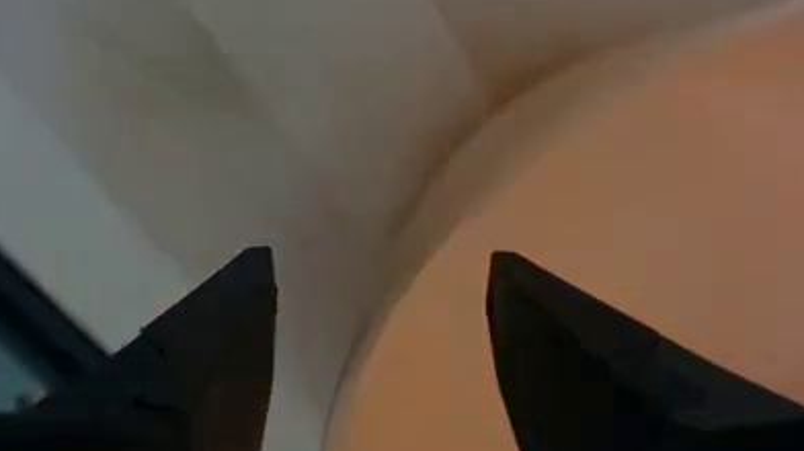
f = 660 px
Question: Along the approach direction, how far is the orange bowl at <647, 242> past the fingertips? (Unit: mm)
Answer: 66 mm.

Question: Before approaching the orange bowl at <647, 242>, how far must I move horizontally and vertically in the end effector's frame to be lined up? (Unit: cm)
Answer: 7.8 cm to the right / 2.9 cm down.

